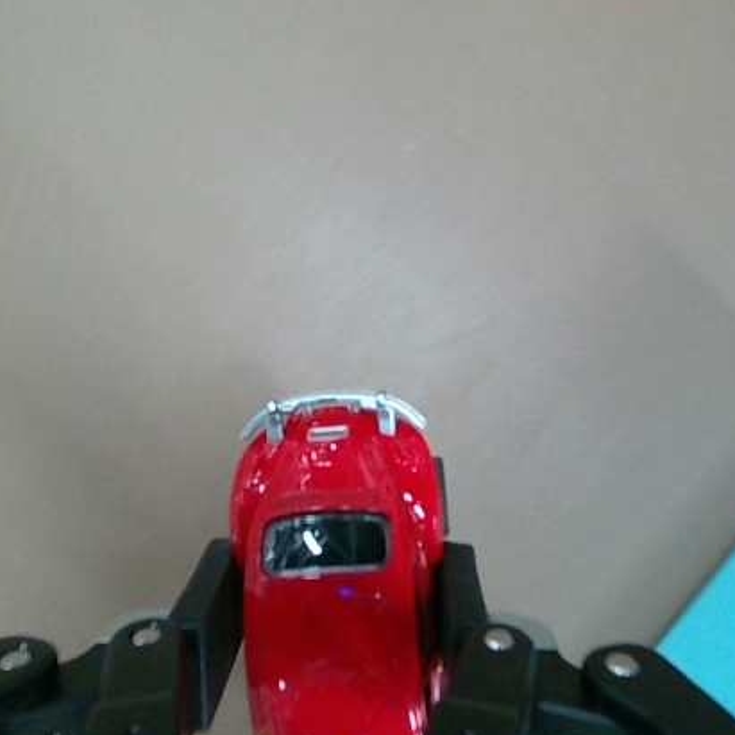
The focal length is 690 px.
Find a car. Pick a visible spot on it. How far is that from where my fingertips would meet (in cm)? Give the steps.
Where the fingertips would meet: pixel (345, 583), depth ≈ 16.4 cm
Car: pixel (337, 490), depth ≈ 13.7 cm
Forward = object depth - fingertip depth = 13.7 - 16.4 = -2.7 cm
Right of the fingertips ≈ 0.0 cm
Down from the fingertips ≈ -2.8 cm
Total distance = √(forward² + right² + down²) = √((-2.7)² + 0.0² + (-2.8)²) = 3.9 cm
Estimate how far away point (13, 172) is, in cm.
26.8
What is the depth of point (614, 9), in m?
0.301
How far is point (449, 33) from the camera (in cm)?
29.2
